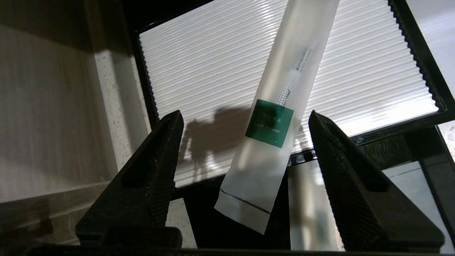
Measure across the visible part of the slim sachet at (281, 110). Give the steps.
True size ~ 3.6 cm
Edge pixels: (253, 101), (302, 117)
Size in the image = sqrt((302 - 253)**2 + (117 - 101)**2) = 52 px
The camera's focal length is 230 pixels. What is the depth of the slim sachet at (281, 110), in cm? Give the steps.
Distance = focal length * true size / size in the image = 230 * 3.6 / 52 = 15.9 cm
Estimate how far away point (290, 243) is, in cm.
20.8
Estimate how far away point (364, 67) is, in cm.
16.6
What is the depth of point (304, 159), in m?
0.168
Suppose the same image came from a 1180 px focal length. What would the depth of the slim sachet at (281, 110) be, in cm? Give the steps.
Distance = focal length * true size / size in the image = 1180 * 3.6 / 52 = 81.7 cm
